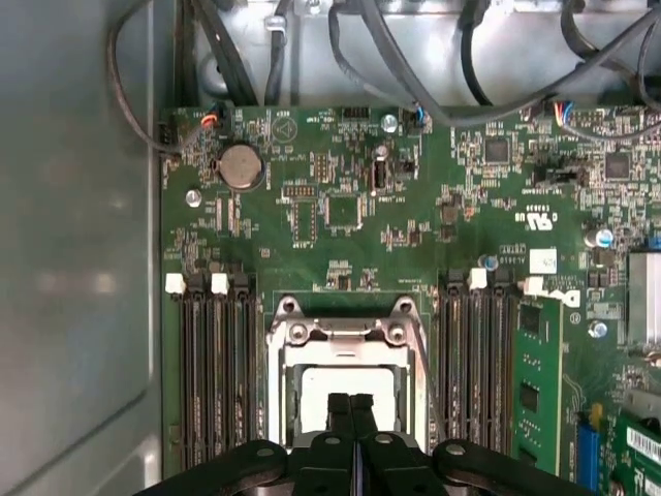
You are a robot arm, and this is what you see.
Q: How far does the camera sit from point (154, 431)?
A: Roughly 0.195 m from the viewpoint.
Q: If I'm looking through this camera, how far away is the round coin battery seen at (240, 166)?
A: Somewhere near 0.192 m.
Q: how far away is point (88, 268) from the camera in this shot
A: 0.145 m.
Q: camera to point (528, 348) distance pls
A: Around 0.180 m.
